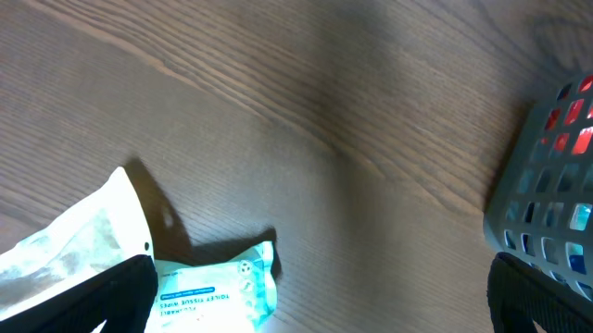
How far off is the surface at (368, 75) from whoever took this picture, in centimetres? Approximately 33.8 centimeters.
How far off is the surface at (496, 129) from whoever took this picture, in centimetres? Approximately 35.2 centimeters.
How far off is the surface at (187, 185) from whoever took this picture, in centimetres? Approximately 30.8 centimeters.
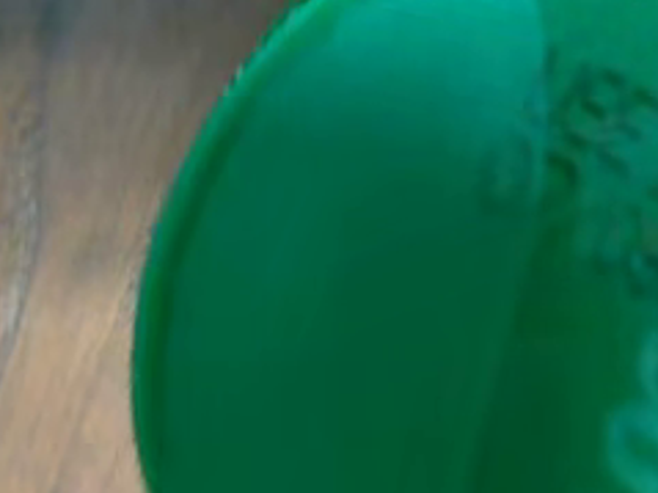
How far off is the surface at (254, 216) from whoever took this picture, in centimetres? Approximately 5.7 centimeters.
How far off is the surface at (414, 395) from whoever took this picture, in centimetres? Approximately 5.9 centimeters.
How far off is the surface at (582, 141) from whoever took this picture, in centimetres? Approximately 5.7 centimeters.
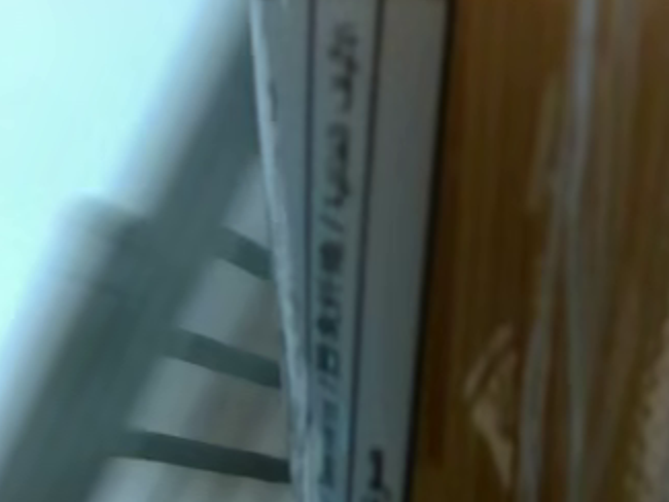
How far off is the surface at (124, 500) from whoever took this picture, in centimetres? Approximately 22.5 centimeters.
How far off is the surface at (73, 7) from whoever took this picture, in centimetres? Approximately 28.7 centimeters.
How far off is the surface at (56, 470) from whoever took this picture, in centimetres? Approximately 20.9 centimeters.
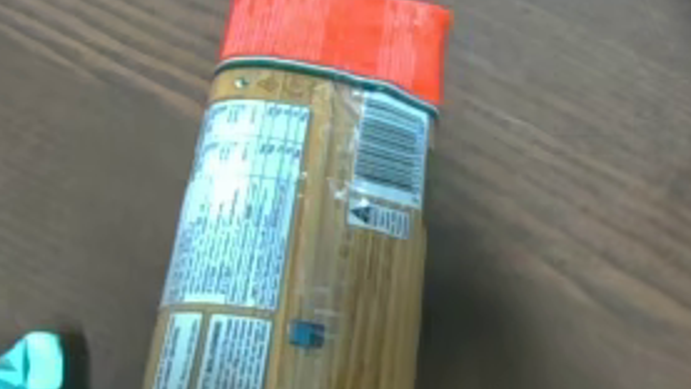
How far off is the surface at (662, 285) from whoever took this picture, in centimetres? Approximately 32.2 centimeters.
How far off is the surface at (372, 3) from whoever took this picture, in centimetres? Approximately 32.8 centimeters.
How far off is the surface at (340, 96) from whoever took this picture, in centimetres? Approximately 30.0 centimeters.
